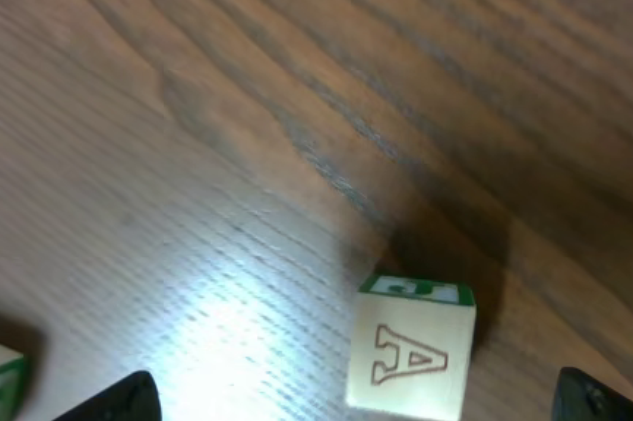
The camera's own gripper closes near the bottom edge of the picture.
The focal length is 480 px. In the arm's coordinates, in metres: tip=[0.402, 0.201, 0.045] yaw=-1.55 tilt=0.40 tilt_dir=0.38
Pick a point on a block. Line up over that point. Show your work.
Block: pixel (414, 313)
Where the gripper would land: (361, 369)
Gap right in the image ≈ 0.013 m
Gap up in the image ≈ 0.015 m
Image right, in the arm's axes = (cos(yaw), sin(yaw)) = (cos(-1.55), sin(-1.55)) = (0.021, -1.000)
Image up, in the arm's axes = (-sin(yaw), cos(yaw)) = (1.000, 0.021)
Move = gap right × image right + gap up × image up = 0.013 × (0.021, -1.000) + 0.015 × (1.000, 0.021) = (0.015, -0.013) m
Goal = tip + move = (0.402, 0.201) + (0.015, -0.013) = (0.417, 0.188) m
Length of the move = √(0.015² + (-0.013)²) = 0.01985 m
Lined up already (within 0.02 m)? 0.01985 < 0.02, so yes
